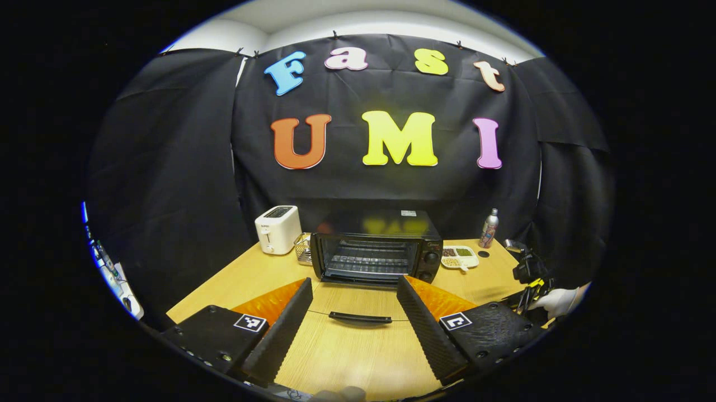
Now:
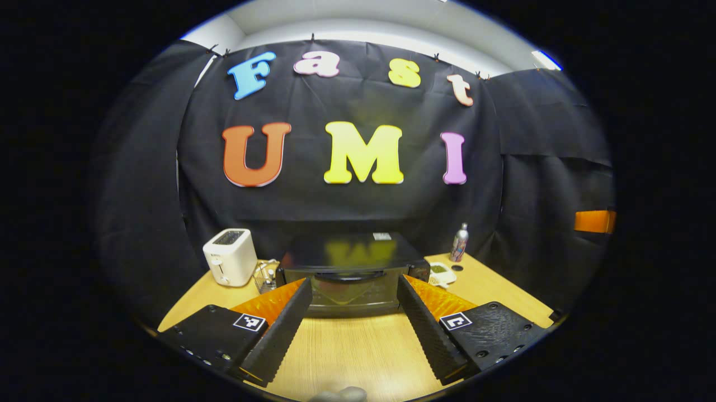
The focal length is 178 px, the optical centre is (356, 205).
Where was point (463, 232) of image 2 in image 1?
[493, 218]
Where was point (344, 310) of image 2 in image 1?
[365, 275]
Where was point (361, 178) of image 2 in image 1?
[397, 161]
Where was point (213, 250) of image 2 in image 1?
[263, 222]
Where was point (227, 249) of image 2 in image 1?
[275, 221]
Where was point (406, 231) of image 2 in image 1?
[437, 212]
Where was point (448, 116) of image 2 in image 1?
[480, 102]
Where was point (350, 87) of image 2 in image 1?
[381, 79]
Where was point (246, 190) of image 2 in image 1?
[295, 173]
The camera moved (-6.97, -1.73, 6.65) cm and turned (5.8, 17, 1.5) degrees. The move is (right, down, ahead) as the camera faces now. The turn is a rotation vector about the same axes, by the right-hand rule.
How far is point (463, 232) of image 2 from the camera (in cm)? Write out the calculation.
Same point in image 1: (493, 218)
Lens distortion: too large to triangulate
Estimated depth: about 58.6 cm
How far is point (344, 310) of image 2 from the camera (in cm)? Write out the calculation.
Same point in image 1: (365, 275)
Lens distortion: too large to triangulate
Estimated depth: about 34.1 cm
